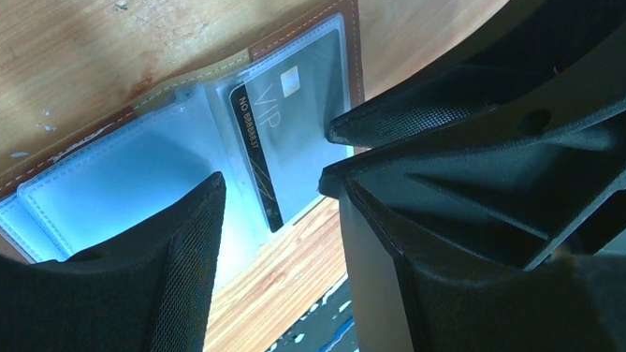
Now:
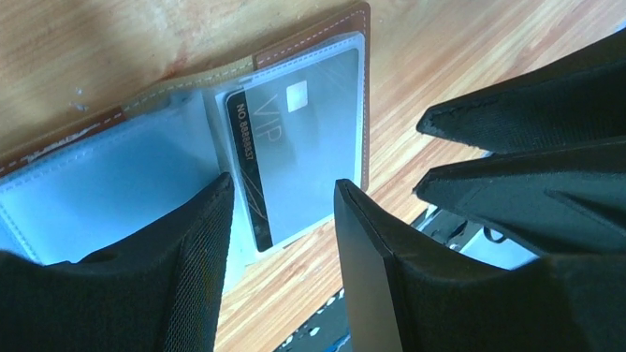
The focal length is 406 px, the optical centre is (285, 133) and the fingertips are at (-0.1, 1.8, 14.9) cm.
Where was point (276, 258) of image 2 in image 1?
[254, 267]
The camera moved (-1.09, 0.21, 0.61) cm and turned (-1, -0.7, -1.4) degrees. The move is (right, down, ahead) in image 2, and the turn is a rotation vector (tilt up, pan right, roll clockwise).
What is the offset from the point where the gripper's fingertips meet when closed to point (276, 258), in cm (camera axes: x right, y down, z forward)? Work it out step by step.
Match in image 1: (254, 267)
Lens distortion: small
Without the rotation = (254, 267) rotated by (1, 0.7, 1.4) degrees = (256, 258)
Disparity in x = 256 - 276 = -20 px
Pixels from centre = 256 - 285 = -29 px
Depth = (focal length * move right - pixels from centre * move ahead) / disparity = (406 * (-1.09) - (-29) * 0.61) / (-20) = (-442.54 - (-17.69)) / (-20) = -424.85 / (-20) = 21.2 cm
Right of the camera = (x - centre x) * depth / focal length = (276 - 285) * 21.2 / 406 = -0.5 cm
Down from the camera = (y - centre y) * depth / focal length = (258 - 133) * 21.2 / 406 = 6.5 cm
Offset = (right, down, depth) - fingertips = (-0.5, 6.5, 21.2) - (-0.1, 1.8, 14.9) = (-0.4, 4.7, 6.3) cm
Between the fingers? no
